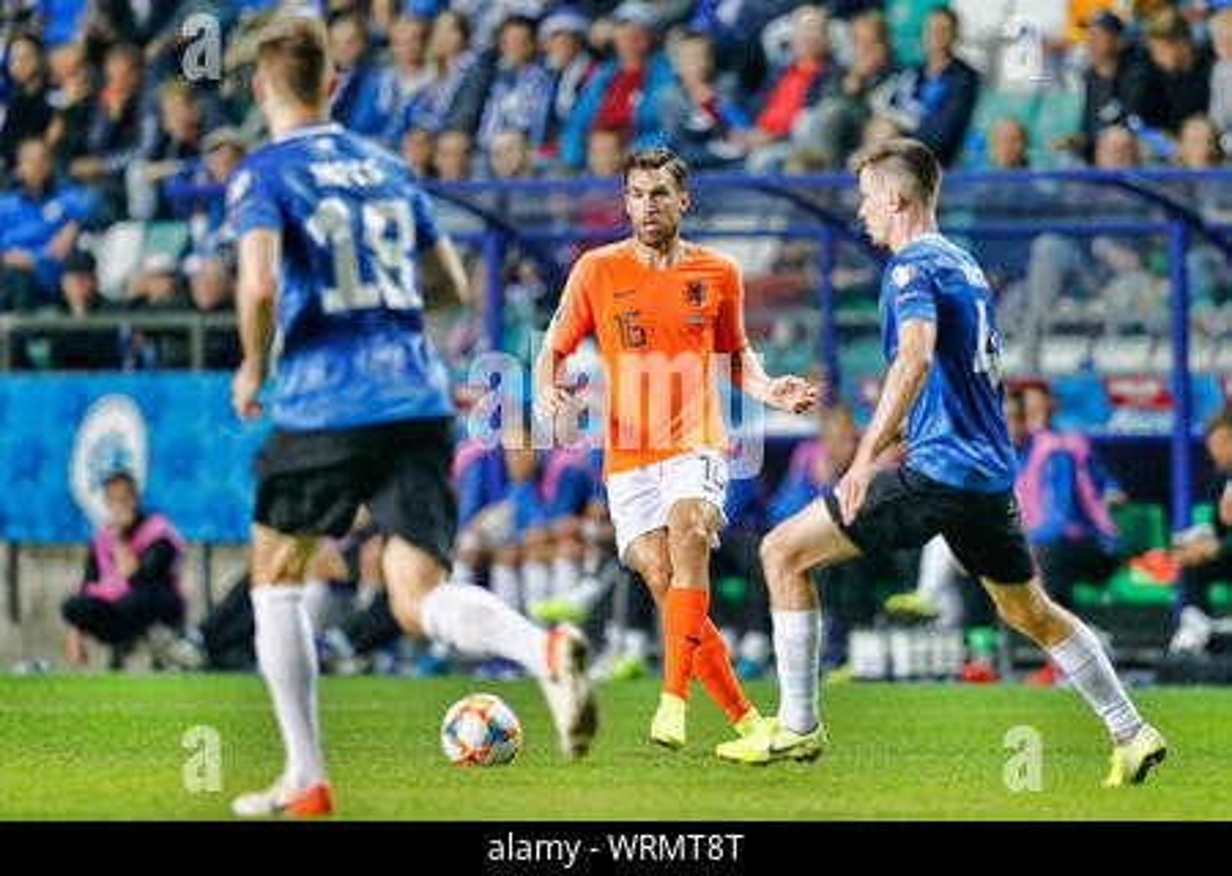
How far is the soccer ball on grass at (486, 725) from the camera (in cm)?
980.5
